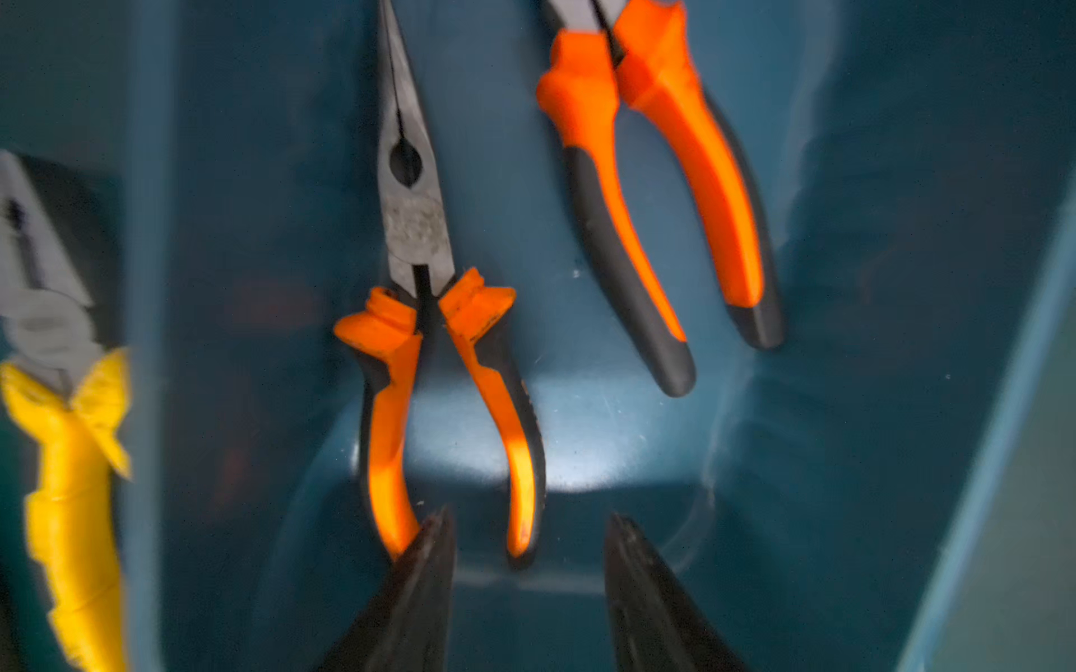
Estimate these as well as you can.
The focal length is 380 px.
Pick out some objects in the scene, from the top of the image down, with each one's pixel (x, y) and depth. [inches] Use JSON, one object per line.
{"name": "orange pliers", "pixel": [603, 51], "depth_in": 4.1}
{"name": "orange pliers", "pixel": [386, 338], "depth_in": 4.2}
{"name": "blue plastic bin", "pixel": [821, 499], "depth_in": 4.2}

